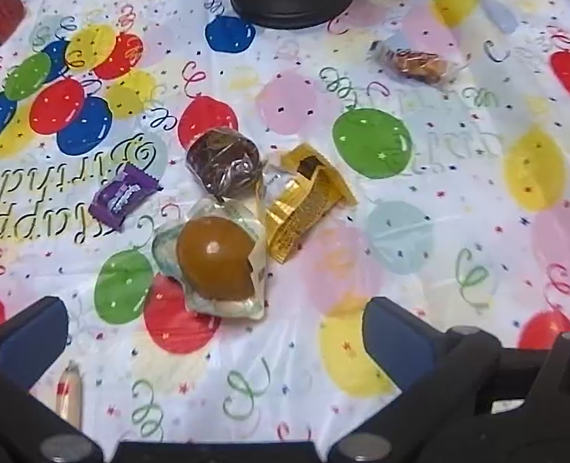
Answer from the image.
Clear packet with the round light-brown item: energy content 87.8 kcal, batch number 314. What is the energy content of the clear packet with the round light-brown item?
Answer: Its energy content is 87.8 kcal.
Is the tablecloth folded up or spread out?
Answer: Spread out
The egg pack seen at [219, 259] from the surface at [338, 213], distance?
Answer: 71 mm
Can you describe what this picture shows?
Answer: Several small wrapped snacks lie on a white tablecloth printed with colorful balloons, with dark gripper parts visible along the bottom.
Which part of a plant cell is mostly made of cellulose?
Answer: The cell wall
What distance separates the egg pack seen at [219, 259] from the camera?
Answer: 236 mm
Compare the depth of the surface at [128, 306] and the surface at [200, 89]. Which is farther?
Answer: the surface at [200, 89]
